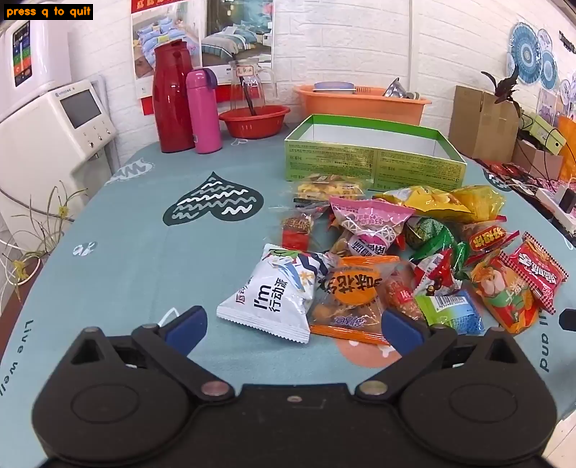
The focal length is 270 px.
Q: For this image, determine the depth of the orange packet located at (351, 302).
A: The depth is 7.5 inches.
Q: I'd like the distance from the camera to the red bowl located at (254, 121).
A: Around 22.2 inches.
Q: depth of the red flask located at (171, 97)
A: Approximately 20.2 inches.
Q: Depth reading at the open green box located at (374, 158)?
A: Close to 13.8 inches.
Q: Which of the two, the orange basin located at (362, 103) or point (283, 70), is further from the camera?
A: It would be point (283, 70).
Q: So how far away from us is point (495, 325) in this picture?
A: The camera is 7.6 inches from point (495, 325).
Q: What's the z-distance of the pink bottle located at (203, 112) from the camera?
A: The camera is 19.5 inches from the pink bottle located at (203, 112).
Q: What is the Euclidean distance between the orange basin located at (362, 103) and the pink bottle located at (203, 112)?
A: Just about 13.2 inches.
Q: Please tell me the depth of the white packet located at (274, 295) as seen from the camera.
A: Depth: 7.7 inches.
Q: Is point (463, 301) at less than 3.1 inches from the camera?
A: No
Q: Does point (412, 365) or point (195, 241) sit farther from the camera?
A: Farther: point (195, 241)
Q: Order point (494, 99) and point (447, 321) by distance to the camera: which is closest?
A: Point (447, 321) is closer.
